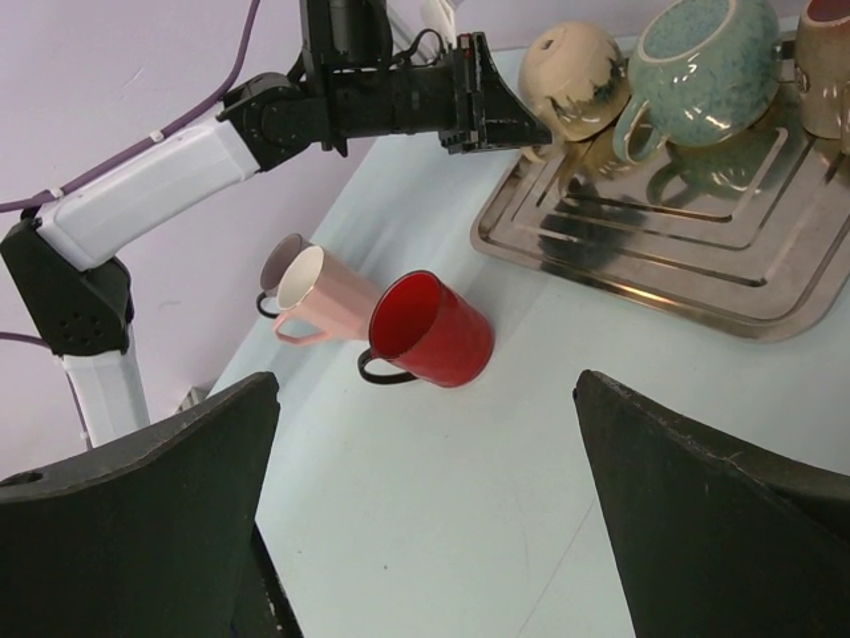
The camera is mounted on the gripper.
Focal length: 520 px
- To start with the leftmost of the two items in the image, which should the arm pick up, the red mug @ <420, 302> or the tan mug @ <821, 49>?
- The red mug.
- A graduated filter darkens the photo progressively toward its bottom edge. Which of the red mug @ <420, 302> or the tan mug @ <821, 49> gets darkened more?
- The red mug.
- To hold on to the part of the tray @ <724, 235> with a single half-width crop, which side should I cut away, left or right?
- Left.
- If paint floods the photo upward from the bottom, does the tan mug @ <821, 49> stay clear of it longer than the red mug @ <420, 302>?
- Yes.
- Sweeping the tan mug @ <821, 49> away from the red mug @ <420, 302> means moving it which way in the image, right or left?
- Right.
